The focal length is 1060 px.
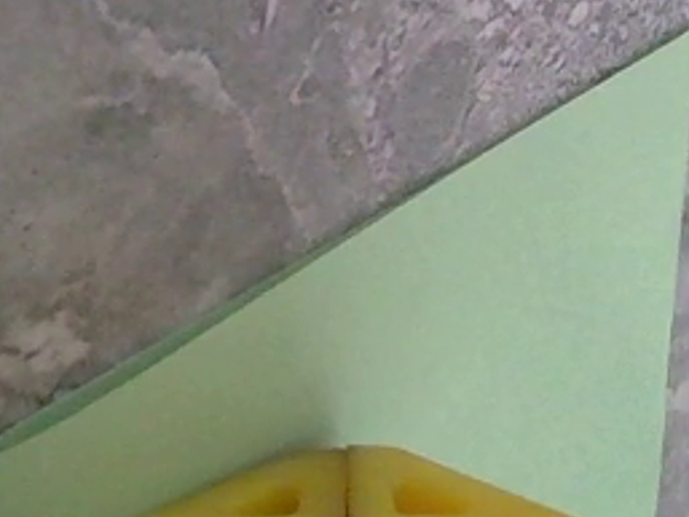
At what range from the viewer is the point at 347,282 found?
0.090m

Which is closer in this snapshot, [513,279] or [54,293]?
[54,293]

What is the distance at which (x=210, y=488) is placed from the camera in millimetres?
85

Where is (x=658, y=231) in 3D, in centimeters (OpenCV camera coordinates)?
(4.0, -0.4, 13.6)

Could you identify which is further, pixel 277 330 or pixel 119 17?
pixel 277 330

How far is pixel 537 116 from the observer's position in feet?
0.346

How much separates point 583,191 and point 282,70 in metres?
0.051

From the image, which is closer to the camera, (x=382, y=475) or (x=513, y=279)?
(x=382, y=475)

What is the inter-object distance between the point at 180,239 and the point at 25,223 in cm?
1.3

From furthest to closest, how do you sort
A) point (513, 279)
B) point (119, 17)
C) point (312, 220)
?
point (513, 279) → point (312, 220) → point (119, 17)

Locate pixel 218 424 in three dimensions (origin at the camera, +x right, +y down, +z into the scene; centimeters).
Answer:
(-1.0, 1.3, 8.4)

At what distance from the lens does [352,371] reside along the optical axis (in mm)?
95

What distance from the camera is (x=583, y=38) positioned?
0.352 feet

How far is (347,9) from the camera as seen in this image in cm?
7.9

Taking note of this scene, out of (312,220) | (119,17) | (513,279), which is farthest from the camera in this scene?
(513,279)

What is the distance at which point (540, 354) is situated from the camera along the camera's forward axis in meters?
0.121

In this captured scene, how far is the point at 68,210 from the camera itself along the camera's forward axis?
0.218 ft

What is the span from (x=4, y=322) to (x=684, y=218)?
0.102 meters

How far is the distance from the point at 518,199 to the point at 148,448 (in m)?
0.047

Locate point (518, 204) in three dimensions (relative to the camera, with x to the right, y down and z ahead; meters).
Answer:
(0.018, -0.006, 0.107)

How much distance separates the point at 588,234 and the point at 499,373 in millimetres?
19

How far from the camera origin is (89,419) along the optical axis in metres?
0.074
